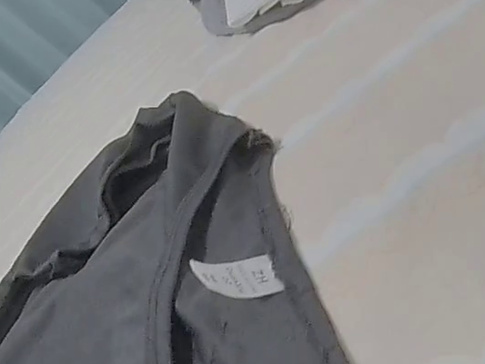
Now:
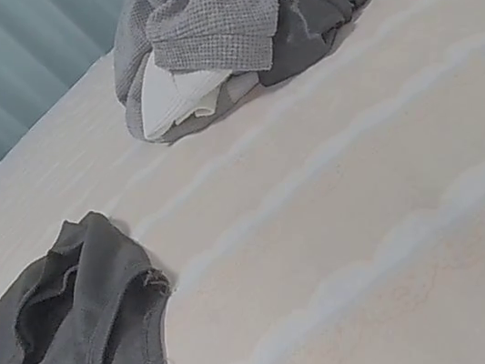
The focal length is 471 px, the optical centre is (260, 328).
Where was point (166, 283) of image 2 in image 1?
[270, 142]
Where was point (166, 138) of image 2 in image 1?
[247, 28]
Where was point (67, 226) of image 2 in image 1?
[145, 110]
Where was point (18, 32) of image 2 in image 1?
out of view
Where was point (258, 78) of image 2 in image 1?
out of view
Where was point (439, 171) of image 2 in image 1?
out of view
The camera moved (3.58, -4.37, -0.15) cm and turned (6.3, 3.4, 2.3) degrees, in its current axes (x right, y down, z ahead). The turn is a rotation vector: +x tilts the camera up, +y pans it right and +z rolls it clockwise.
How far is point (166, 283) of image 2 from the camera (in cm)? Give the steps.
Same point in image 1: (270, 142)
Lens distortion: too large to triangulate
Depth ~ 23.0 cm
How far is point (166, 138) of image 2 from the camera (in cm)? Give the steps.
Same point in image 1: (247, 28)
Lens distortion: too large to triangulate
Depth ~ 34.5 cm
